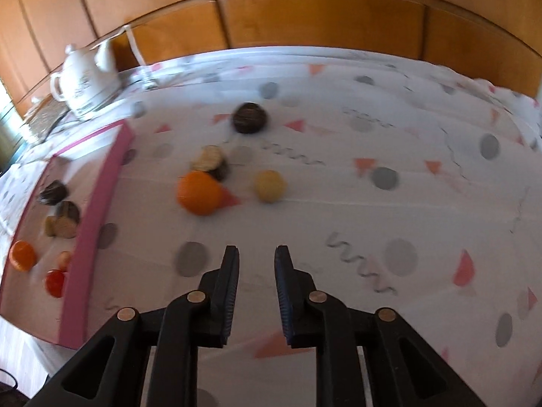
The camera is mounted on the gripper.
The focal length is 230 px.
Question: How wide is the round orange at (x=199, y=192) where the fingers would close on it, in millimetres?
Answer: 40

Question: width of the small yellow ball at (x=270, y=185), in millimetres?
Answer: 26

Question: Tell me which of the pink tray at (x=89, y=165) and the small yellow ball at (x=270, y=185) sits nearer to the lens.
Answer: small yellow ball

